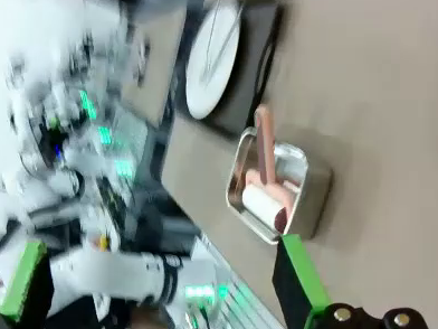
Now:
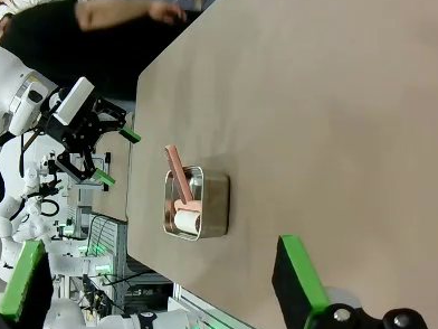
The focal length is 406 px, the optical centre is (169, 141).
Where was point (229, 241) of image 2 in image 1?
[312, 249]
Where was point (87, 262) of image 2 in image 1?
[109, 162]
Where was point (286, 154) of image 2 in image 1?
[431, 188]
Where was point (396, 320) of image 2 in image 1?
on the gripper
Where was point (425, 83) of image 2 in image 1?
out of view
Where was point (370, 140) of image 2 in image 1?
out of view
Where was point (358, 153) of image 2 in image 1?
out of view
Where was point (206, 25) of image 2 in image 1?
out of view
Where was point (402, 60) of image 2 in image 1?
out of view
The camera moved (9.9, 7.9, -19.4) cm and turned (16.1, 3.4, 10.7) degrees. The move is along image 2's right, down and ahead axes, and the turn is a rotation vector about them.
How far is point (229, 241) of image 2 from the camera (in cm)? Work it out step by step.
In image 1: (312, 249)
Lens distortion: too large to triangulate
Estimated depth ≈ 65.9 cm
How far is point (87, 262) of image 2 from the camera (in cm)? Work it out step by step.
In image 1: (109, 162)
Lens distortion: too large to triangulate
Estimated depth ≈ 214.4 cm
